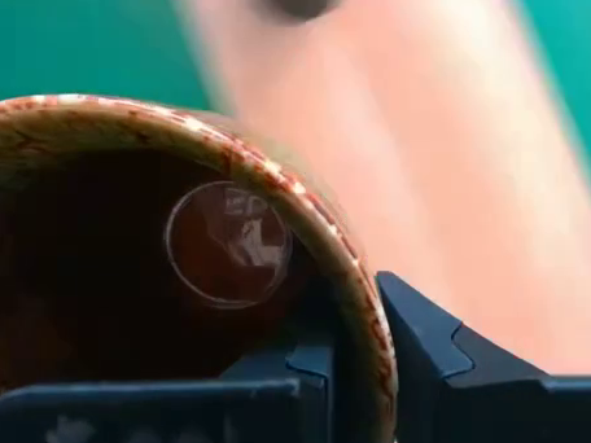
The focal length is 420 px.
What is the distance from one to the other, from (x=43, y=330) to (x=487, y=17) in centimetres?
29.2

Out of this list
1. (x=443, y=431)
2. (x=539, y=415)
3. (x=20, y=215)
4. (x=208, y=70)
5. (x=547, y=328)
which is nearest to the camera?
(x=539, y=415)

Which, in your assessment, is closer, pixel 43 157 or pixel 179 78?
pixel 43 157

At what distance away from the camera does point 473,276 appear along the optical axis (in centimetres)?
25.5

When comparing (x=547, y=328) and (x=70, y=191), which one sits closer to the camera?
(x=70, y=191)

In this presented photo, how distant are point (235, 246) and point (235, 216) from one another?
0.46 inches

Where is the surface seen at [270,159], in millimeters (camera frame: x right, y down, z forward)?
(-4, -10, 69)

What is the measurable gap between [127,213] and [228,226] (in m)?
0.04

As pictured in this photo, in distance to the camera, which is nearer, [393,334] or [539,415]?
[539,415]

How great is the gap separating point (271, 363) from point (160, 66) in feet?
1.06

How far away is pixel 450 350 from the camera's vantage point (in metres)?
0.07

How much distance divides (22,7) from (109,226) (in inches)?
12.52

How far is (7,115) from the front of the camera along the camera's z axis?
0.07 metres

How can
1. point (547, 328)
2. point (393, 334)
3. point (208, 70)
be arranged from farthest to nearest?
1. point (208, 70)
2. point (547, 328)
3. point (393, 334)

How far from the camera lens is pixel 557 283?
0.818ft

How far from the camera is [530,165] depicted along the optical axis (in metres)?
0.26

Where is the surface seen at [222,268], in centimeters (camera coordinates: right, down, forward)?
(-2.9, 1.9, 17.0)

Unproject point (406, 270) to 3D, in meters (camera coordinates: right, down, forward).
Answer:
(0.070, 0.030, 0.261)

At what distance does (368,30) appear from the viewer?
0.27 meters

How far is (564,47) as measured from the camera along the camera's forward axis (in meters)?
0.30

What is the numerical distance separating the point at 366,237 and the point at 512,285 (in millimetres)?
95

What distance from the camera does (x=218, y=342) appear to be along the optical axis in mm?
154

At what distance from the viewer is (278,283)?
16.6 centimetres
